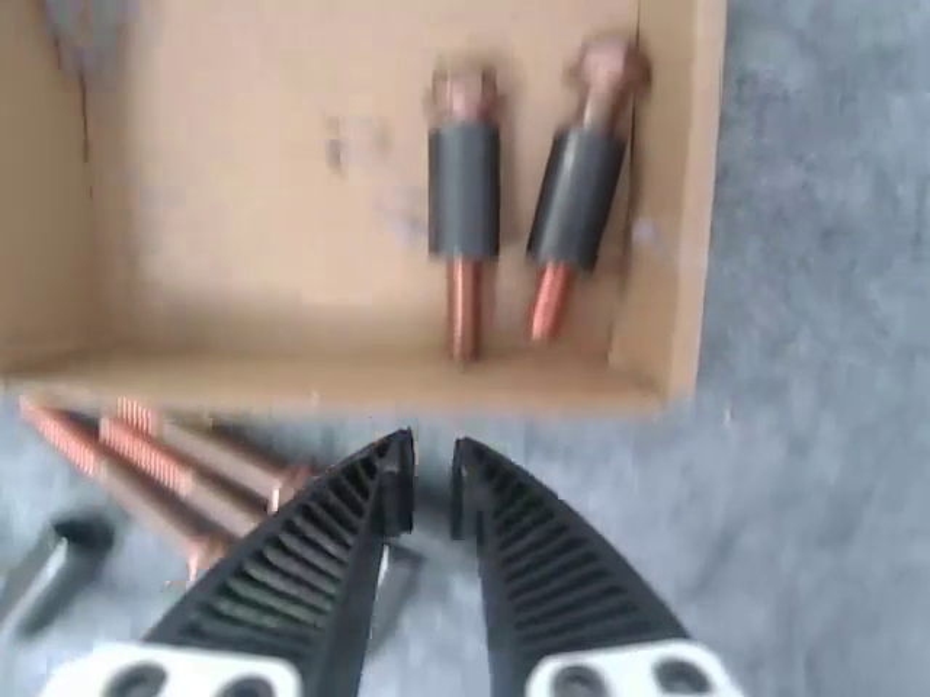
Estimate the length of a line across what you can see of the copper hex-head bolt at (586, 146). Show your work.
True span ≈ 7.9 cm
Opposite edges: (530, 334), (620, 36)
Span in the image = √((620 − 530)² + (334 − 36)²) = 311 px
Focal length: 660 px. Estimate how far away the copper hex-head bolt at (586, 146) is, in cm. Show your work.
Depth = focal length × true span ÷ span in the image = 660 × 7.9 ÷ 311 = 16.8 cm
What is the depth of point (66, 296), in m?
0.180
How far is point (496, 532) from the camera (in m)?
0.105
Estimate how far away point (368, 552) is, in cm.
10.6
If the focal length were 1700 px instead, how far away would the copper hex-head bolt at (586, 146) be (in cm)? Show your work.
Depth = focal length × true span ÷ span in the image = 1700 × 7.9 ÷ 311 = 43.2 cm
